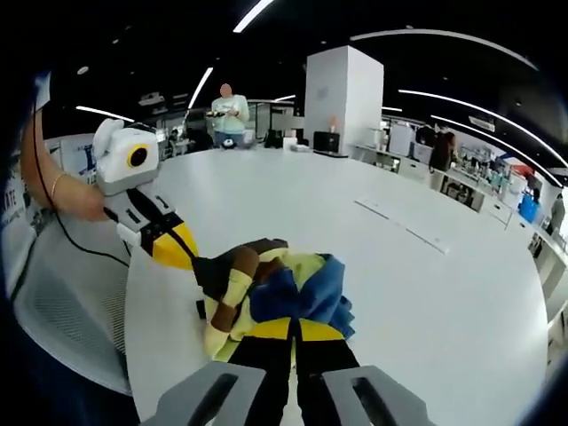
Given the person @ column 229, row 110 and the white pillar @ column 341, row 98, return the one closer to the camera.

The person.

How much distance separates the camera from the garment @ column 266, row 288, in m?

Around 0.155 metres.

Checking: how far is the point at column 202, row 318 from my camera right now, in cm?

Around 18.7 centimetres.

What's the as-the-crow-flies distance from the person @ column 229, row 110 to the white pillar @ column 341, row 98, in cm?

Around 179.2 centimetres.

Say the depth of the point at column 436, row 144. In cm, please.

Around 152.7 centimetres.

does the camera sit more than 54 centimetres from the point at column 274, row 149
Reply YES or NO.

YES.

